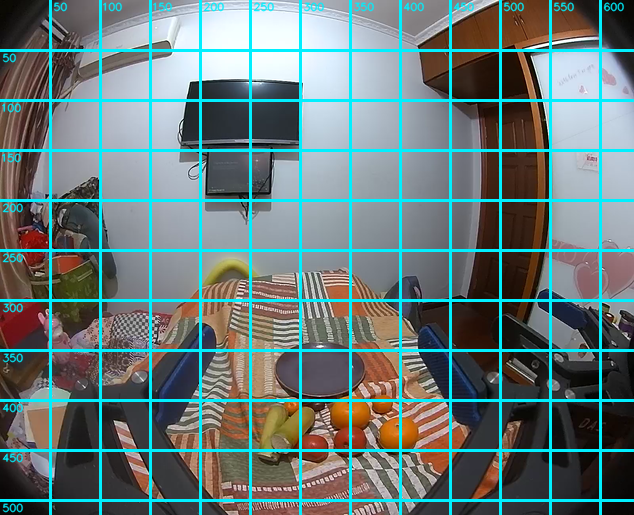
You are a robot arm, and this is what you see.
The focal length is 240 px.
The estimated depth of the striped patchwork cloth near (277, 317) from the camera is sixty-nine centimetres.
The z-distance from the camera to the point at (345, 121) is one hundred forty-seven centimetres.
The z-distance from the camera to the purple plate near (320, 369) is forty-nine centimetres.
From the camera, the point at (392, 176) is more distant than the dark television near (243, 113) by forty-five centimetres.
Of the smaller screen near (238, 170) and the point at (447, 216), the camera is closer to the smaller screen near (238, 170).
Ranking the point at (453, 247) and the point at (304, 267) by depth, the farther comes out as the point at (453, 247).
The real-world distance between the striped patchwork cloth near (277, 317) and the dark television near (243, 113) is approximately one hundred nineteen centimetres.
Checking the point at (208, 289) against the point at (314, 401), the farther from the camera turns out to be the point at (208, 289).
